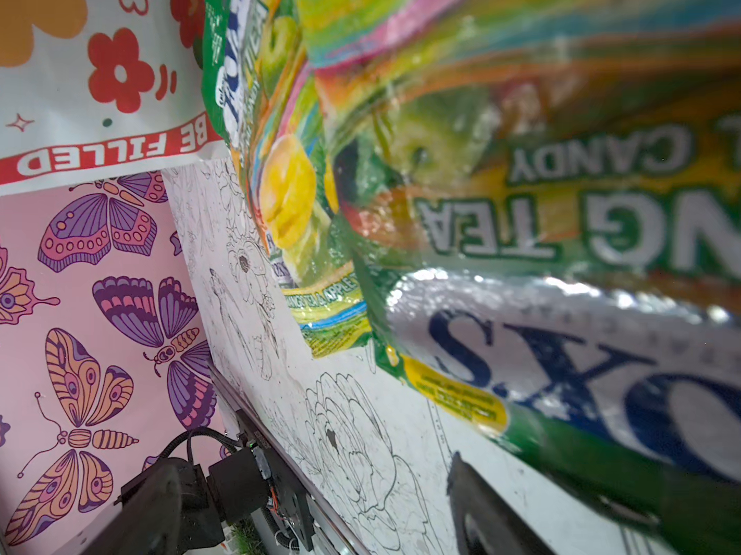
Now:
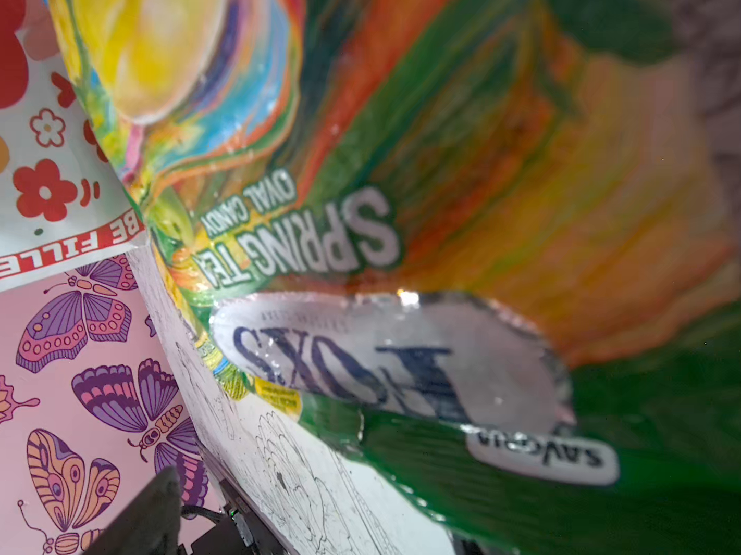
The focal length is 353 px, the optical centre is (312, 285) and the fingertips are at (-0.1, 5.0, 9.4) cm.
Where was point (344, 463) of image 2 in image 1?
[460, 459]
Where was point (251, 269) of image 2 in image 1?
[568, 247]
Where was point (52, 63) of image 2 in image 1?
out of view
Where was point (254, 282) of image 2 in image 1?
[552, 264]
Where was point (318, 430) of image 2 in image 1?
[541, 461]
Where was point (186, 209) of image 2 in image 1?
[478, 128]
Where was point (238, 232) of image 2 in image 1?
[598, 188]
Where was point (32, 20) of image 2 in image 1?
out of view
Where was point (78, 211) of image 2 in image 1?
[152, 105]
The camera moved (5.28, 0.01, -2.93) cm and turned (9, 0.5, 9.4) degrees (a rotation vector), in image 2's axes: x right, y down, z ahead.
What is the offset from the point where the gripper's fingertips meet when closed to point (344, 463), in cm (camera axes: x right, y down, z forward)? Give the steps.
Match in image 1: (460, 459)
Lens distortion: small
Corrected for the turn = (460, 459) rotated by (-9, -0.5, -9.4) degrees = (503, 503)
Disparity in x = 503 − 344 = 159 px
Pixels from centre = 503 − 312 = 191 px
Depth = (focal length × move right − pixels from centre × move ahead) / disparity = (353 × 5.28 − 191 × (-2.93)) / 159 = (1863.84 − (-559.63)) / 159 = 2423.47 / 159 = 15.2 cm
Right of the camera ≈ 1.4 cm
Down from the camera ≈ 7.2 cm
Offset = (right, down, depth) − fingertips = (1.4, 7.2, 15.2) − (-0.1, 5.0, 9.4) = (1.5, 2.2, 5.8) cm
Is that point where the fingertips would close? no
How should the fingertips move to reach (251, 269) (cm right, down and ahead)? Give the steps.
Match in image 1: (568, 247)
Lens distortion: small
Corrected for the turn = (568, 247) rotated by (-9, -0.5, -9.4) degrees = (555, 262)
Disparity in x = 555 − 251 = 304 px
Pixels from centre = 555 − 312 = 243 px
Depth = (focal length × move right − pixels from centre × move ahead) / disparity = (353 × 5.28 − 243 × (-2.93)) / 304 = (1863.84 − (-711.99)) / 304 = 2575.83 / 304 = 8.5 cm
Right of the camera = (x − centre x) × depth / focal length = (251 − 312) × 8.5 / 353 = -1.5 cm
Down from the camera = (y − centre y) × depth / focal length = (269 − 285) × 8.5 / 353 = -0.4 cm
Offset = (right, down, depth) − fingertips = (-1.5, -0.4, 8.5) − (-0.1, 5.0, 9.4) = (-1.4, -5.4, -0.9) cm
Is that point where the fingertips would close? no
